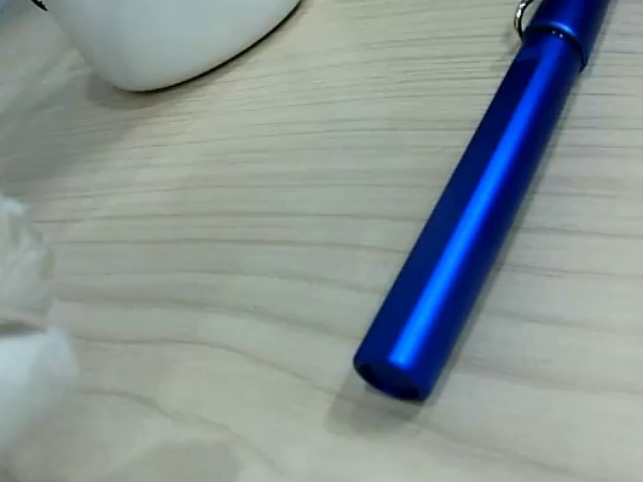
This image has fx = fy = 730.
Q: Give the depth of the point at 306,261 relative to the camera. A rough figure will do.
A: roughly 118 mm
Q: Quick one: depth of the point at 135,156? A rough figure will do.
A: roughly 167 mm
Q: Measure how far the point at 225,343 and the point at 481,332 are from each other. A rough figure will do.
A: roughly 41 mm
Q: At what distance from the camera does the point at 405,4 appear? A rough figure will do.
A: roughly 165 mm
Q: Give me the depth of the point at 481,332. A rough figure will do.
A: roughly 94 mm
Q: how far away is the point at 405,4 from the point at 219,451
A rough figure will do.
A: roughly 115 mm
Q: what is distance of the point at 219,451 to the camera
A rough figure will do.
A: roughly 99 mm
Q: How far off is the point at 135,156 from the point at 306,261? A rough figure will do.
A: roughly 69 mm
